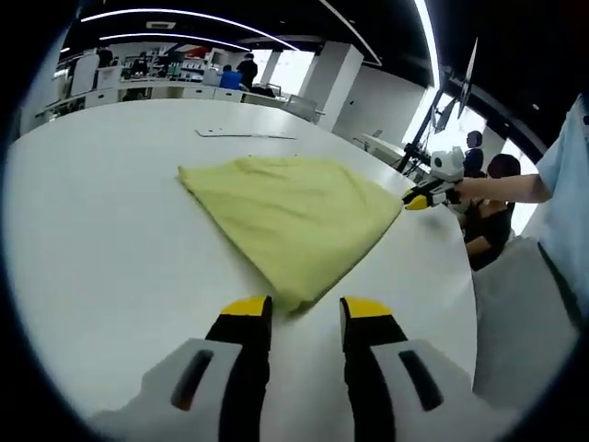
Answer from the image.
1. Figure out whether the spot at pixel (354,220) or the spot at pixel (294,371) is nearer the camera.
The spot at pixel (294,371)
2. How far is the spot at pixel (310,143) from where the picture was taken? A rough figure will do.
55 cm
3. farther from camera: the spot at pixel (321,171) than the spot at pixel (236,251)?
Yes
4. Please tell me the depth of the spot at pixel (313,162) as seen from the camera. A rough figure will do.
39 cm
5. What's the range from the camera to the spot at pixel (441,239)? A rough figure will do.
34 cm
